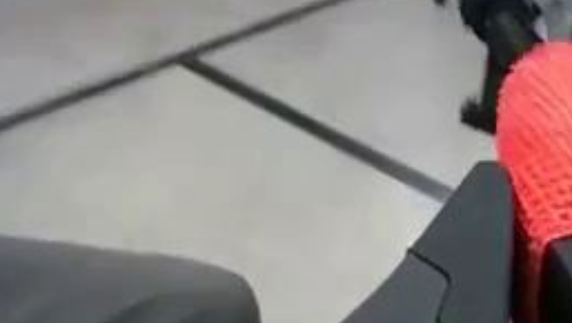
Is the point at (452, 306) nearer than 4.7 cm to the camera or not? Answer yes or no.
no
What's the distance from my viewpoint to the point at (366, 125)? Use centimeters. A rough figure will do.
221 cm
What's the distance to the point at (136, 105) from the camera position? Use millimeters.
2325 mm
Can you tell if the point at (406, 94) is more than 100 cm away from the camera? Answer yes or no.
yes
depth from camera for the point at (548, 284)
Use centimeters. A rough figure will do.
8 cm
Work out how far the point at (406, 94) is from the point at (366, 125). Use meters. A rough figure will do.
0.24 m
